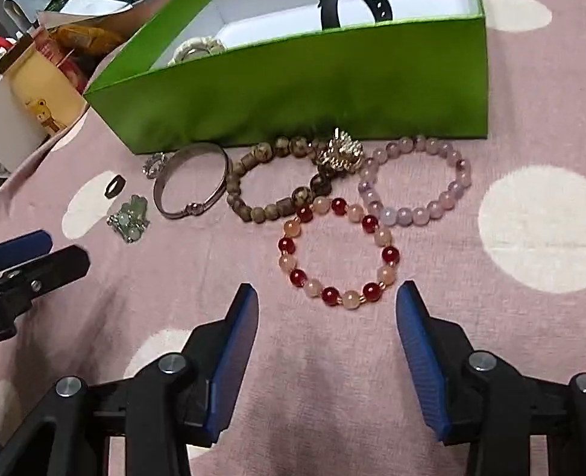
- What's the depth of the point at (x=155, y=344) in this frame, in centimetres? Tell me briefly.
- The point at (x=155, y=344) is at a depth of 18.7cm.
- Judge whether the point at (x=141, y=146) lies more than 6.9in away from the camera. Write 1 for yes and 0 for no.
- 1
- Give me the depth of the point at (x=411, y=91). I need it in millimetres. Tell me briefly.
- Measured from the camera, the point at (x=411, y=91) is 163mm away.
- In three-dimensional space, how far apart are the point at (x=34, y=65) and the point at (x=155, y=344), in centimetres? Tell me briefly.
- Taking depth into account, the point at (x=34, y=65) and the point at (x=155, y=344) are 39.7cm apart.
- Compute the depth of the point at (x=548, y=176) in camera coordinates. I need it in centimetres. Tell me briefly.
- From where the picture was taken, the point at (x=548, y=176) is about 14.9cm away.
